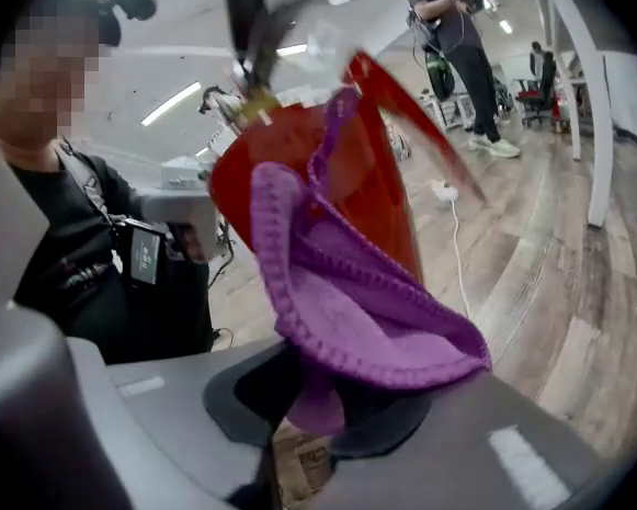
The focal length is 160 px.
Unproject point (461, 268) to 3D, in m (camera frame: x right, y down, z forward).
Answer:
(0.375, 0.035, 0.354)

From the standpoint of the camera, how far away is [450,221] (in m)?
0.518

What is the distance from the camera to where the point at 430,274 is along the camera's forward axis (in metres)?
0.398

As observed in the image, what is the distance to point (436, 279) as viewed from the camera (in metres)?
0.376

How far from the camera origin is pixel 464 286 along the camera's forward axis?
12.30 inches

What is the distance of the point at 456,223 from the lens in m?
0.489

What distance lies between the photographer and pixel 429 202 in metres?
0.704

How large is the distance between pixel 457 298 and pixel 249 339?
66.5 centimetres

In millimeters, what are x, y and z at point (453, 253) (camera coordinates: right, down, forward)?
(393, -3, 402)

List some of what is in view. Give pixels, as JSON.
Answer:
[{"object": "cloth", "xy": [351, 296]}, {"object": "extinguisher", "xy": [345, 165]}]

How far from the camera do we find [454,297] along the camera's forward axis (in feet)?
1.013

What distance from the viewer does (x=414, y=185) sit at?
960 millimetres
